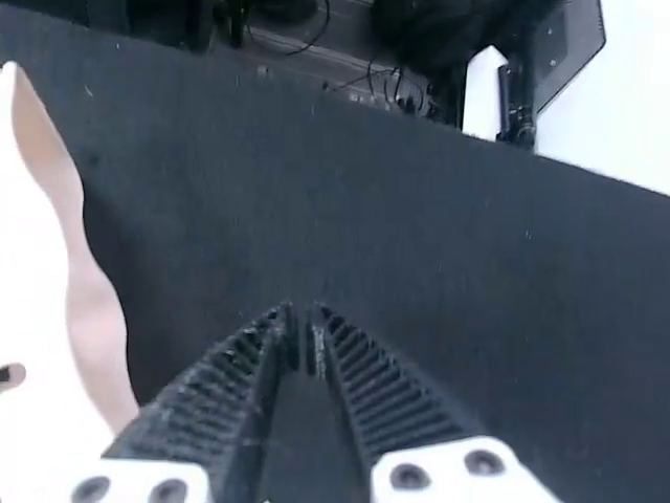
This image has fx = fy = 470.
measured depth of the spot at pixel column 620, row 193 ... 267 millimeters.
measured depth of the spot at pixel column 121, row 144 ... 233 millimeters.
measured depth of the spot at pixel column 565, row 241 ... 251 millimeters.
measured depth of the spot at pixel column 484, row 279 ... 236 millimeters.
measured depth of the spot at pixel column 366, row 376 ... 101 millimeters.
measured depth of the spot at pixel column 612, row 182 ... 269 millimeters.
